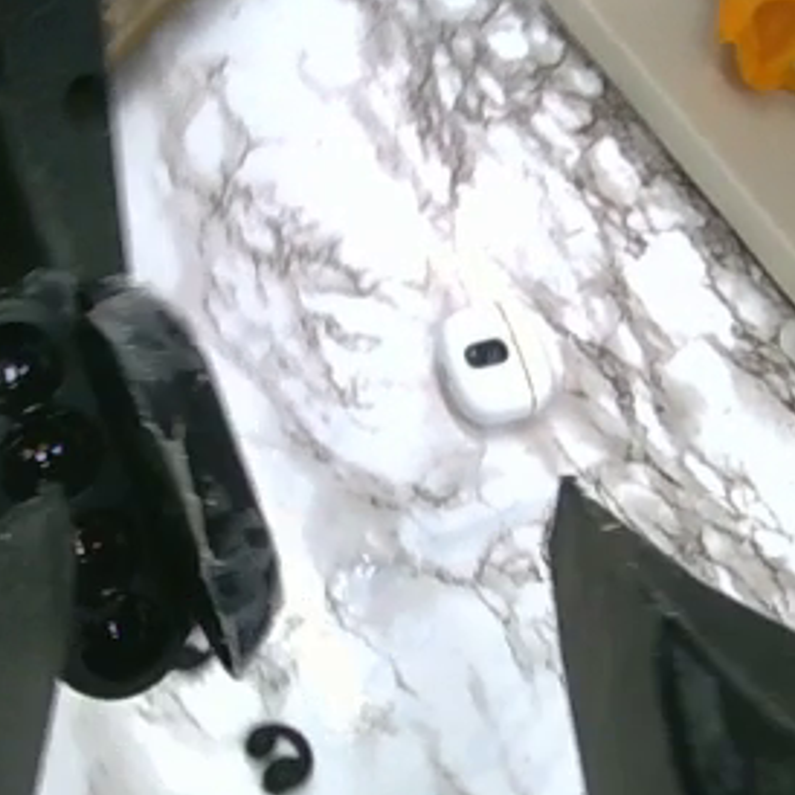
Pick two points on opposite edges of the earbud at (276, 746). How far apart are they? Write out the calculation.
Real size ≈ 2.6 cm
Opposite edges: (265, 722), (296, 788)
Apparent size = √((296 - 265)² + (788 - 722)²) = 73 px
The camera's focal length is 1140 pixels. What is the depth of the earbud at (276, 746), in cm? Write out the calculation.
Distance = focal length × real size / apparent size = 1140 × 2.6 / 73 = 40.6 cm
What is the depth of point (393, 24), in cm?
58.6
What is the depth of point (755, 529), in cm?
48.3
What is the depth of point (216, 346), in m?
0.499
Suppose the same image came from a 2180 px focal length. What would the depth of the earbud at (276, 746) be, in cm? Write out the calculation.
Distance = focal length × real size / apparent size = 2180 × 2.6 / 73 = 77.6 cm
